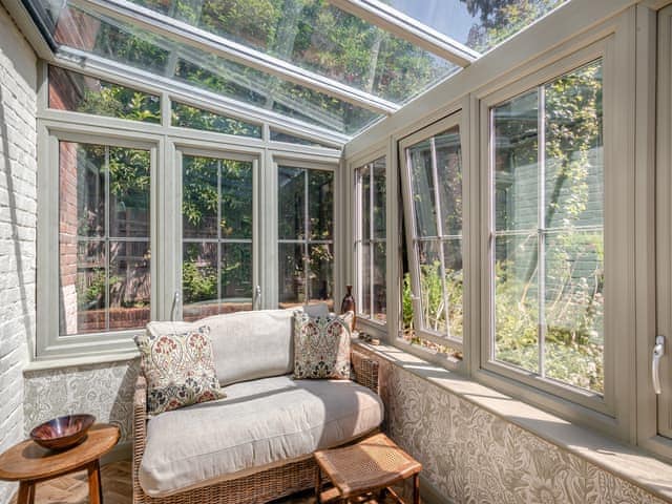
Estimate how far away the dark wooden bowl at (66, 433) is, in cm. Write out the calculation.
Edge pixels: (32, 439), (95, 418)
True size ~ 32.5 cm
Apparent size = sqrt((95 - 32)**2 + (439 - 418)**2) = 66 px
Focal length ~ 370 px
Distance from the camera = focal length * true size / apparent size = 370 * 32.5 / 66 = 182.2 cm
